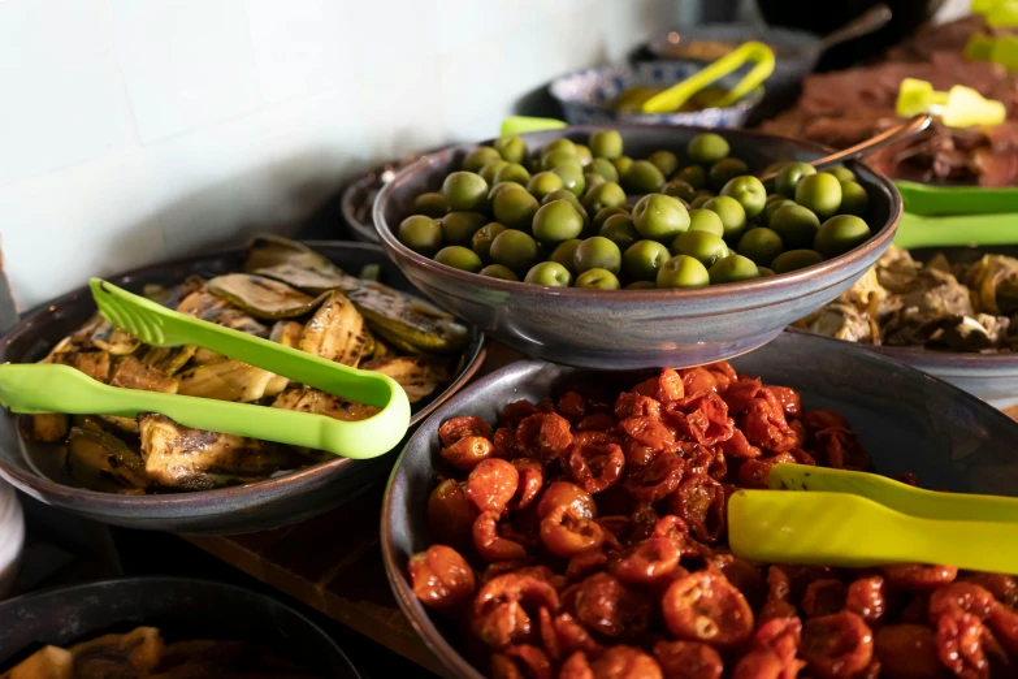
**To grasp the yellow plastic tongs located at (715, 74), what opening width is needed?**
1.4 in

**Depth-wise, which is further back, the yellow plastic tongs located at (715, 74) or the bowl of green olives located at (632, 238)?**
The yellow plastic tongs

**How much length does the bowl of green olives located at (632, 238) have?**
10.4 in

**Need to know how long the pile of green olives located at (636, 239) is before moving on.**
9.5 in

**how long the dark glazed bowl located at (636, 308) is?**
8.9 in

